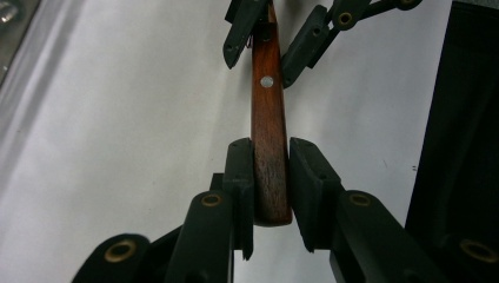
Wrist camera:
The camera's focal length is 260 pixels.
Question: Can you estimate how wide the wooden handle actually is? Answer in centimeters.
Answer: 1.2 cm

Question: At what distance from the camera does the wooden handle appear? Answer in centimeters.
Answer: 8.6 cm

